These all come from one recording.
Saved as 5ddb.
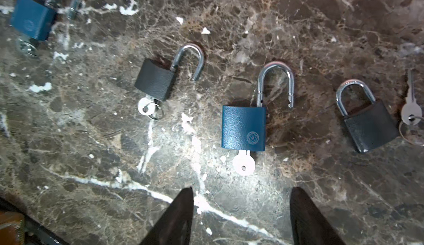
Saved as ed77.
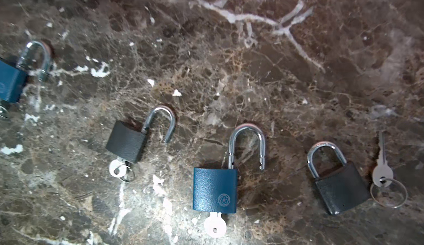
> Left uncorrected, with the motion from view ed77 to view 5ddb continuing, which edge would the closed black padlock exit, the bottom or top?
top
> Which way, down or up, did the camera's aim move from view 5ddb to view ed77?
up
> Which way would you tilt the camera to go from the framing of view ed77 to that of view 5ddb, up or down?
down
